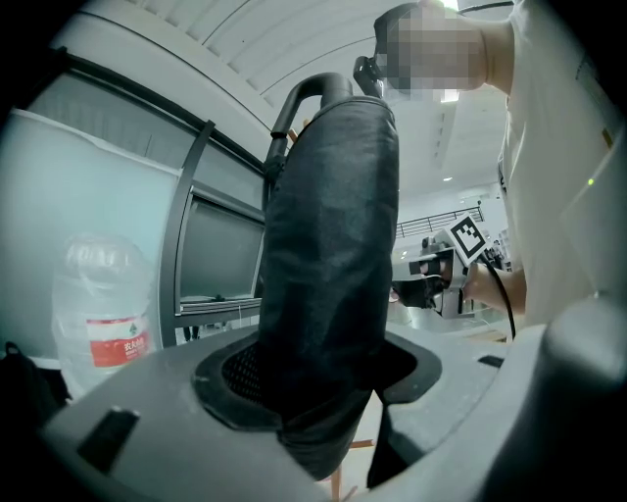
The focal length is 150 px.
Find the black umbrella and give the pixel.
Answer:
(328, 275)

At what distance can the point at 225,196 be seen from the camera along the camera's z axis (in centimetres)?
103.4

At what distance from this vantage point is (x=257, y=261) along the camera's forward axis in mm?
1480

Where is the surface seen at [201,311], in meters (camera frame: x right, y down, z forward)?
(-0.706, 0.386, 0.747)

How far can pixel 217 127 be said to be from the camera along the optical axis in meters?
0.984

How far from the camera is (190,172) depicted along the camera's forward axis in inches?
30.98

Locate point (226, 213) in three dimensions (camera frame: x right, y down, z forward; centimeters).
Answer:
(-75.0, -30.7, 113.3)

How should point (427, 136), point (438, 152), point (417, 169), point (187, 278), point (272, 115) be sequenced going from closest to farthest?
1. point (187, 278)
2. point (272, 115)
3. point (427, 136)
4. point (438, 152)
5. point (417, 169)

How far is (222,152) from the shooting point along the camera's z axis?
119.0 centimetres

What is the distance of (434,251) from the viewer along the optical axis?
0.681 ft

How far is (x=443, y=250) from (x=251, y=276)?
1.532 meters

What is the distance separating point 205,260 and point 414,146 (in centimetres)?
289.9

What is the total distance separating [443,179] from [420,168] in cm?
48.2

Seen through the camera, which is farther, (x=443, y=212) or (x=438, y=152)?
(x=443, y=212)

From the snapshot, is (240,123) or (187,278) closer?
(187,278)

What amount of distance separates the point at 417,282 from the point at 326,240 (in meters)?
0.217

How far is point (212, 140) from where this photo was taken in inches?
41.25

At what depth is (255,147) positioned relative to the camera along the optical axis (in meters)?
1.312
